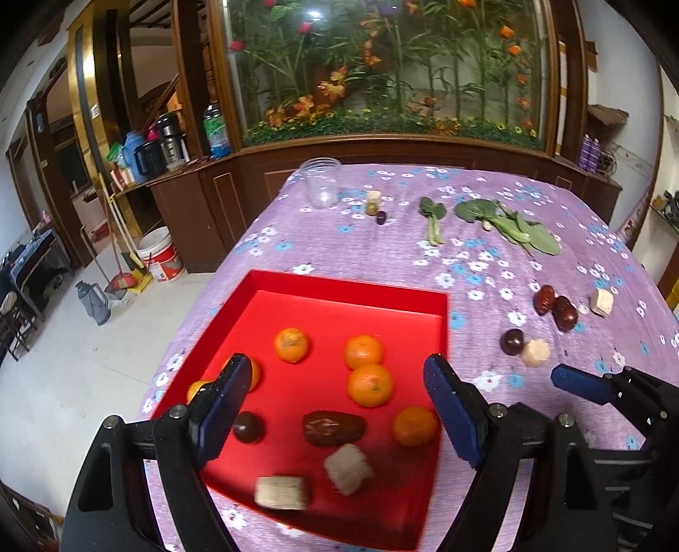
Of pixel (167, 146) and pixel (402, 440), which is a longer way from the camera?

Measured from the camera, the farther of pixel (167, 146) and pixel (402, 440) is pixel (167, 146).

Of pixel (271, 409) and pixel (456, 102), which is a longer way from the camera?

Measured from the camera, the farther of pixel (271, 409) and pixel (456, 102) is pixel (456, 102).

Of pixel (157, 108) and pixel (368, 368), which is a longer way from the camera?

Measured from the camera, the farther of pixel (157, 108) and pixel (368, 368) is pixel (157, 108).

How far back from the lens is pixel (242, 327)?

Seen from the camera, pixel (242, 327) lies at a depth of 28.5 cm.

